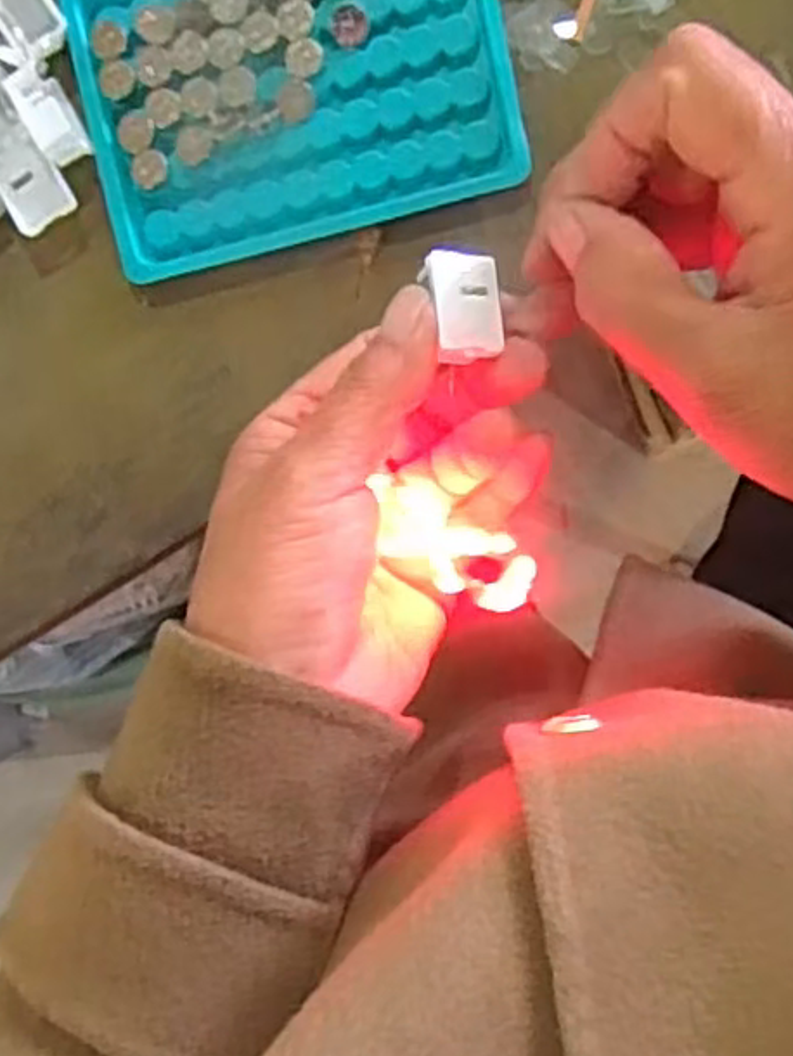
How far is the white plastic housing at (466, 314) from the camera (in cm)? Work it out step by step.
Endpoints: (461, 251), (461, 365)
Real span ≈ 3.0 cm
Apparent span = 365 − 251 = 114 px
Focal length ≈ 1050 px
Depth = focal length × real span ÷ apparent span = 1050 × 3.0 ÷ 114 = 27.6 cm
